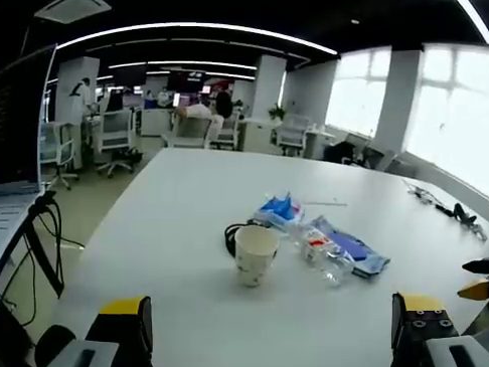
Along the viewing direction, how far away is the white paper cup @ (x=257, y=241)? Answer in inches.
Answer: ~13.4 inches
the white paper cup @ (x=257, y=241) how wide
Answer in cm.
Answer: ~5.8 centimeters
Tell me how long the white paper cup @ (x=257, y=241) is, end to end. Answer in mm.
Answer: ~97 millimeters
